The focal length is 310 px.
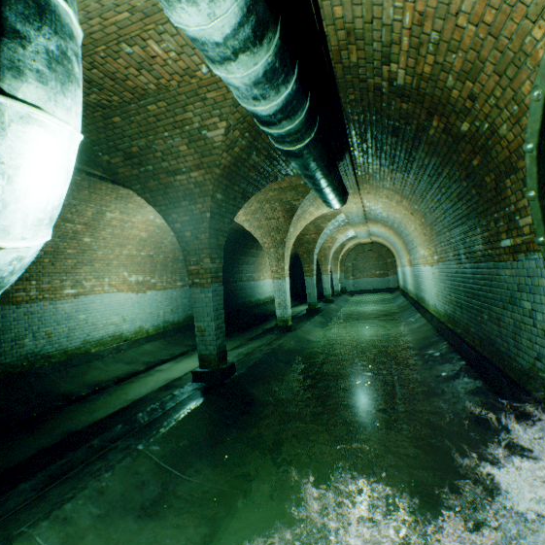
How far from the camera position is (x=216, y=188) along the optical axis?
5.45 metres

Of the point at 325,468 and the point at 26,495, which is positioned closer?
the point at 26,495

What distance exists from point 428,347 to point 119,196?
859 centimetres

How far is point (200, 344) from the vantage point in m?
6.00

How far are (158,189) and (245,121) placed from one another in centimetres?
202

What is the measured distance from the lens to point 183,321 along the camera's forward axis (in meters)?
13.2

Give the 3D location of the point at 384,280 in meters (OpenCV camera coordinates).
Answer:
(10.24, 0.74, 28.62)

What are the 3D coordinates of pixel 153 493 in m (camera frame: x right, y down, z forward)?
(-1.22, 2.28, 3.16)

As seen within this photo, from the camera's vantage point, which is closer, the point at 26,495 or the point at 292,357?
the point at 26,495

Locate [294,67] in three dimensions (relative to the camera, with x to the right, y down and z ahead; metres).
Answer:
(0.19, -1.75, 2.70)

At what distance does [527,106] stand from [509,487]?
334 centimetres

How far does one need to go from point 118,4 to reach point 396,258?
24.6 metres

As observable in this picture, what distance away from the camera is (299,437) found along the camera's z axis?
177 inches

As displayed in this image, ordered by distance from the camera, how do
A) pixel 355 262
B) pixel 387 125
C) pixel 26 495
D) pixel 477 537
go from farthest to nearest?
pixel 355 262
pixel 387 125
pixel 26 495
pixel 477 537

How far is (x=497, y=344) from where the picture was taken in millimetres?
4581

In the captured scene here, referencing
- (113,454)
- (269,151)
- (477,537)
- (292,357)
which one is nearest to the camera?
(477,537)

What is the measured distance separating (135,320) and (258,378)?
6.19 m

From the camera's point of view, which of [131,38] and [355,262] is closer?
[131,38]

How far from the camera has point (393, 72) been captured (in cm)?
368

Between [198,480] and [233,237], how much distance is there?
13.2 meters

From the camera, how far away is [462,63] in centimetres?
295

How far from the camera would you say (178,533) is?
273 cm

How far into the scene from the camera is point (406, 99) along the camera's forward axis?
410cm
